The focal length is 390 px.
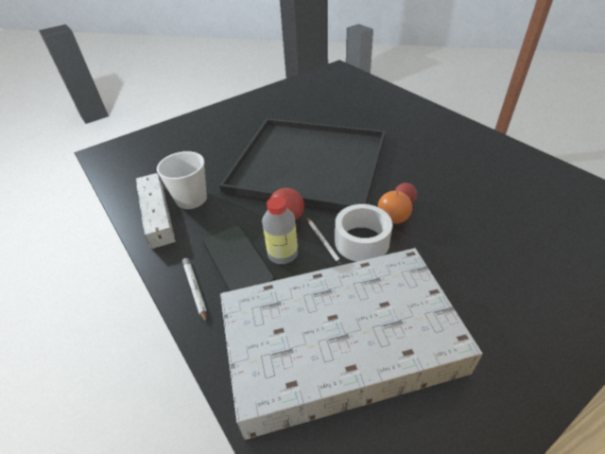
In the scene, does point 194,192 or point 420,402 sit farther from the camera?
point 194,192

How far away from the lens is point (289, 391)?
469 mm

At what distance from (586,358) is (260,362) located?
1.455 ft

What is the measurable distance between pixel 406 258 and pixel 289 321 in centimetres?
20.7

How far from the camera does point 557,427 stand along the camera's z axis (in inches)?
18.85

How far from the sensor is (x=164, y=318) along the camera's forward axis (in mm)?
620

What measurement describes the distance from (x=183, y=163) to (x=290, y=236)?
1.029 feet

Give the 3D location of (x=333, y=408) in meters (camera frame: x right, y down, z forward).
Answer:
(0.038, 0.225, 0.488)

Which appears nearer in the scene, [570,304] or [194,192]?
[570,304]

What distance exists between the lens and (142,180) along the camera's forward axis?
2.696ft

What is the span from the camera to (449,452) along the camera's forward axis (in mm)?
465

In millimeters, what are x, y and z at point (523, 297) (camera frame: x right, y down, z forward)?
(344, 110, 614)

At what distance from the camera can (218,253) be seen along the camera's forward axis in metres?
0.702

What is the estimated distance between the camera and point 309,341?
514 mm

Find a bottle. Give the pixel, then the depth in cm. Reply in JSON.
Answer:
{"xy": [280, 232], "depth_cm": 63.4}

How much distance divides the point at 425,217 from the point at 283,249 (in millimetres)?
290

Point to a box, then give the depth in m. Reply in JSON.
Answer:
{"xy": [154, 211], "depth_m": 0.748}

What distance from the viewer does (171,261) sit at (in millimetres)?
705

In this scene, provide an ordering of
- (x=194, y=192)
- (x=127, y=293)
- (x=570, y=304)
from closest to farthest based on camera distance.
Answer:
1. (x=570, y=304)
2. (x=194, y=192)
3. (x=127, y=293)
